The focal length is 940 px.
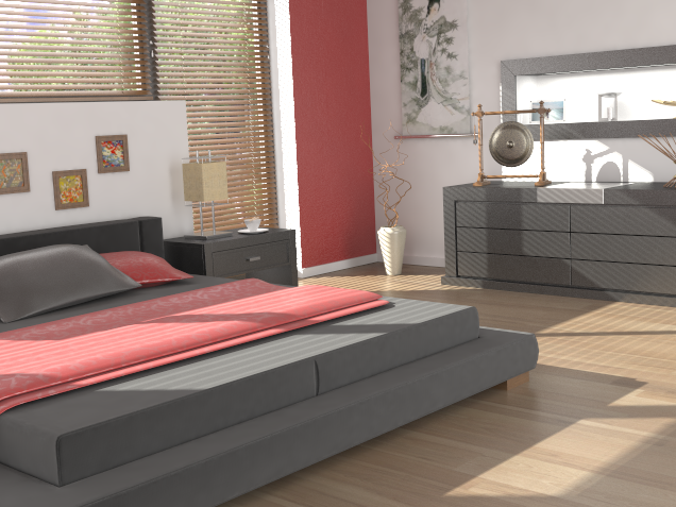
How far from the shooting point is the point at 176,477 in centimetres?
236

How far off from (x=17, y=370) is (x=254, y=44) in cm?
385

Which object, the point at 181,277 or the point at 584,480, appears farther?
the point at 181,277

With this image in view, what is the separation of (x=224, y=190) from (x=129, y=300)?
1.35 metres

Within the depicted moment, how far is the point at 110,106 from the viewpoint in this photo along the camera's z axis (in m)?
5.02

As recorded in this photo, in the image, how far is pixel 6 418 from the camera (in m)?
2.44

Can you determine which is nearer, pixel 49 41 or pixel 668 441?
pixel 668 441

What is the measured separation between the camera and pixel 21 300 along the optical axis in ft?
12.4

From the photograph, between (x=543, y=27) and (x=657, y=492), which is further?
(x=543, y=27)

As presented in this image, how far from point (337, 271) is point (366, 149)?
929mm

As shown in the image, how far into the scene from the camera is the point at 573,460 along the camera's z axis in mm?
2835

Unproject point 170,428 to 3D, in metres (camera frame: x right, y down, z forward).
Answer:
(-0.45, 0.47, 2.53)

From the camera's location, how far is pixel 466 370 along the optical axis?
3308 millimetres

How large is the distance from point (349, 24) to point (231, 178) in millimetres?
1440

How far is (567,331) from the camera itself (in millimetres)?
4502

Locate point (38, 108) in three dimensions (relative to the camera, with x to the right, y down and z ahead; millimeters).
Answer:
(-1511, -730, 4706)

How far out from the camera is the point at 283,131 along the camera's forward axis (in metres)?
6.32

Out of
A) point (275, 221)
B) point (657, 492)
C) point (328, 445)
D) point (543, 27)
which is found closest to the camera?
point (657, 492)

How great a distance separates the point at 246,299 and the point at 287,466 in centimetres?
115

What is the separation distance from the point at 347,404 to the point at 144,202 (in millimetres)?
2725

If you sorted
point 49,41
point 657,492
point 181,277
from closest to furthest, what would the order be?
point 657,492, point 181,277, point 49,41

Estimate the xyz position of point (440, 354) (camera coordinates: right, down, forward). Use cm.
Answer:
(37, 36, 340)

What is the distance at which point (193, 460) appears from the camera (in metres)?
2.42
